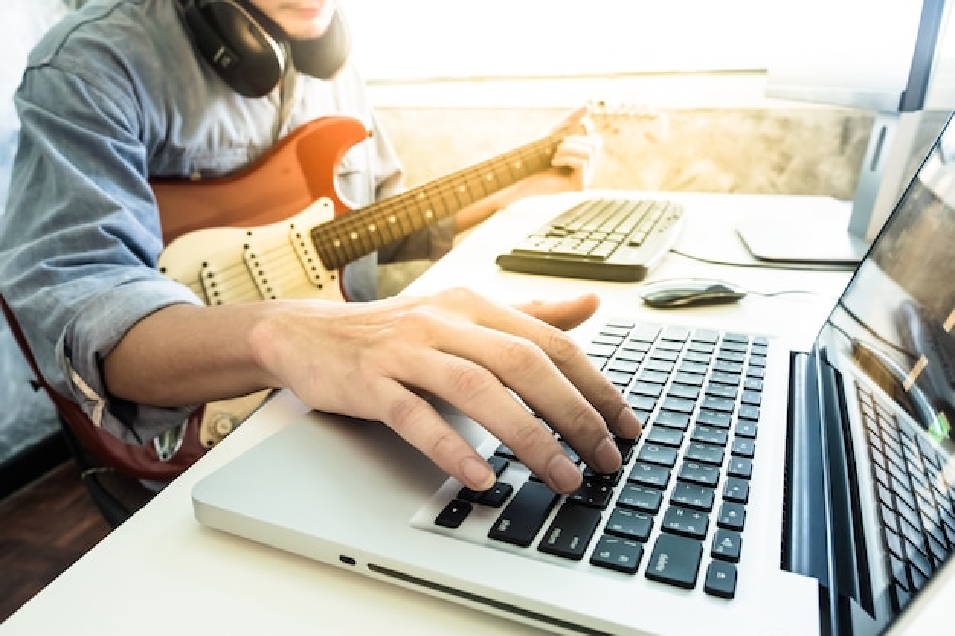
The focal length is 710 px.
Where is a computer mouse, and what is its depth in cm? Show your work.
Position in the image: (690, 292)
Edge pixels: (639, 293), (746, 292)
Span in the image = √((746 − 639)² + (293 − 292)²) = 107 px
Actual span ≈ 10.6 cm
Distance from the camera = focal length × actual span ÷ span in the image = 710 × 10.6 ÷ 107 = 70.3 cm
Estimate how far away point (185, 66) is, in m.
0.859
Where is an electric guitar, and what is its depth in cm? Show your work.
Position in the image: (304, 226)
Edge pixels: (173, 278), (569, 131)
Span in the image = √((569 − 173)² + (278 − 131)²) = 422 px
Actual span ≈ 54.6 cm
Distance from the camera = focal length × actual span ÷ span in the image = 710 × 54.6 ÷ 422 = 91.9 cm
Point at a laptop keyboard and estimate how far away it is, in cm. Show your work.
Position in the image: (656, 470)
Edge pixels: (531, 555), (766, 351)
Span in the image = √((766 − 531)² + (555 − 351)²) = 311 px
Actual span ≈ 19.0 cm
Distance from the camera = focal length × actual span ÷ span in the image = 710 × 19.0 ÷ 311 = 43.4 cm
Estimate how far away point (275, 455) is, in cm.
46.1
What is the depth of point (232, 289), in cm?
85.4
